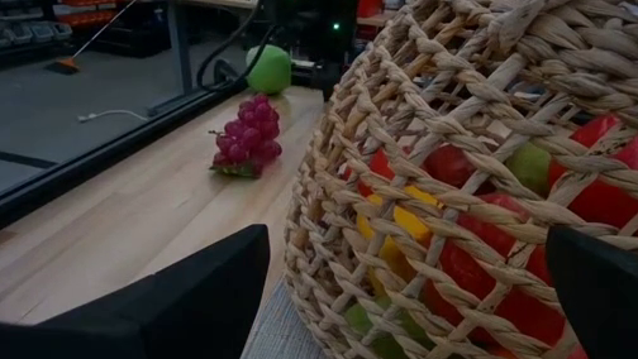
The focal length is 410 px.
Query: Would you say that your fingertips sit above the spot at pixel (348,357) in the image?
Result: yes
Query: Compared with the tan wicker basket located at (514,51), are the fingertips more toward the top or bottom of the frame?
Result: bottom
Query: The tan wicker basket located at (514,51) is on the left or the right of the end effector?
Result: right
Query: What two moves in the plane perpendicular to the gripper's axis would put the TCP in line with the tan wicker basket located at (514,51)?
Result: right 3.9 centimeters and up 4.7 centimeters
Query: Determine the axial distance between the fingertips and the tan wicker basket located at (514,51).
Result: 5.7 centimeters
